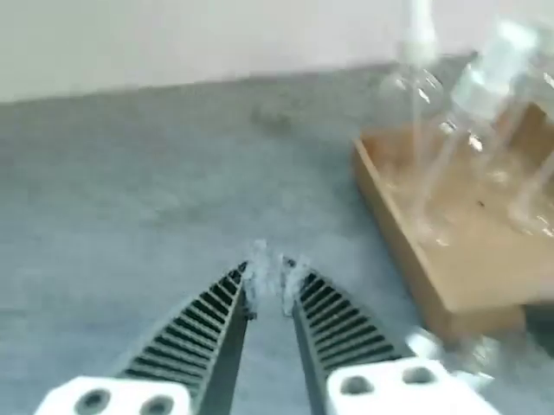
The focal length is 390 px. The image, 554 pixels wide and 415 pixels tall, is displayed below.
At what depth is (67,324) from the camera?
0.268 meters

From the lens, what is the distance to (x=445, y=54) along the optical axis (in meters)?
0.427

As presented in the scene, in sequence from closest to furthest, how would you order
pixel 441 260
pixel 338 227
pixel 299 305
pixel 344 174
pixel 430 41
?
pixel 299 305, pixel 430 41, pixel 441 260, pixel 338 227, pixel 344 174

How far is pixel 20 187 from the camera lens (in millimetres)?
356

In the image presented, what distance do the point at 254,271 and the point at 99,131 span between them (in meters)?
0.335

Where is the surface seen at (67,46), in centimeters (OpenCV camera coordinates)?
(-22.4, -17.2, 42.0)

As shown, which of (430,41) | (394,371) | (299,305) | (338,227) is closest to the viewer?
(394,371)

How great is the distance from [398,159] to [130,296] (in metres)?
0.232

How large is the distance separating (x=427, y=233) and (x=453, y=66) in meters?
0.223

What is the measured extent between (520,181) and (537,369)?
0.146 metres

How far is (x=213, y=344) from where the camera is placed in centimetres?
9.4

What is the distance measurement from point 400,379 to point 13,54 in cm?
50.8

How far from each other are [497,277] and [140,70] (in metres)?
0.403

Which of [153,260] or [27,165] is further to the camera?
[27,165]

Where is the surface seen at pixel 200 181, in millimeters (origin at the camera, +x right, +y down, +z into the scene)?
(-66, -22, 339)

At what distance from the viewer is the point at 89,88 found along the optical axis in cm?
45.3

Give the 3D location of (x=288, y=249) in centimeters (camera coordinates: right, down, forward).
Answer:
(0.9, 3.1, 28.7)

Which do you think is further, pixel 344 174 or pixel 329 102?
pixel 329 102

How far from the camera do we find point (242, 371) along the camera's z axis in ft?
0.778

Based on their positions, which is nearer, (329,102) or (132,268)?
(132,268)

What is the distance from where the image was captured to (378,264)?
273 millimetres

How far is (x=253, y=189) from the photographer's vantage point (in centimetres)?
32.8

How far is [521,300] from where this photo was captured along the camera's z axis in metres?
0.211
